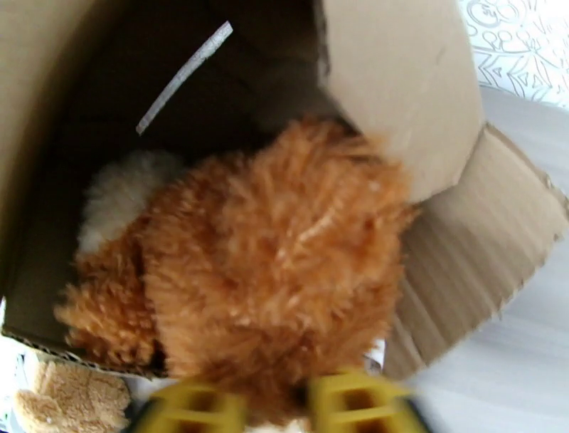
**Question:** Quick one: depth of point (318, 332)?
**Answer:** 7.6 centimeters.

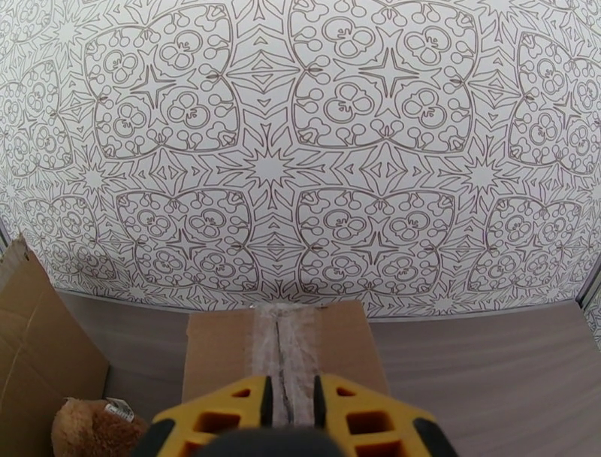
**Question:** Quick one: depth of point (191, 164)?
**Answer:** 33.6 centimeters.

